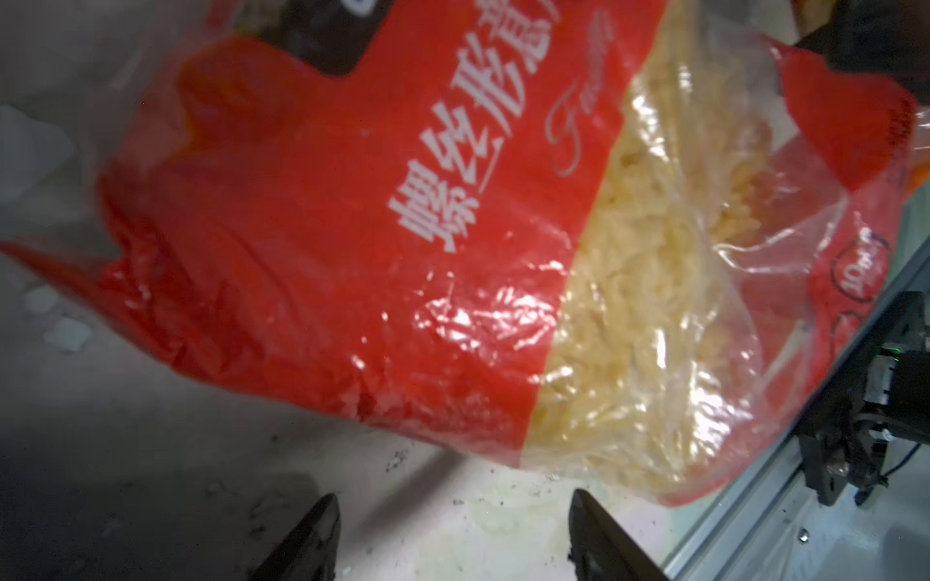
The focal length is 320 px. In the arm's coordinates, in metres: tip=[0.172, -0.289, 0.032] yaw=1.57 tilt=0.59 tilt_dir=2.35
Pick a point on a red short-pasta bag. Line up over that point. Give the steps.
Red short-pasta bag: pixel (402, 226)
Spot straight below the gripper: (424, 470)
Error right in the picture ≈ -0.020 m
Error up in the picture ≈ 0.068 m
Picture right, in the arm's axes = (cos(yaw), sin(yaw)) = (cos(1.57), sin(1.57)) = (0.001, 1.000)
Picture up, in the arm's axes = (-sin(yaw), cos(yaw)) = (-1.000, 0.001)
Move = error right × picture right + error up × picture up = -0.020 × (0.001, 1.000) + 0.068 × (-1.000, 0.001) = (-0.068, -0.020) m
Target = tip + move = (0.172, -0.289) + (-0.068, -0.020) = (0.104, -0.309) m
Length of the move = √((-0.068)² + (-0.020)²) = 0.071 m
Lined up before the move (within 0.02 m)? 0.071 ≥ 0.02, so no
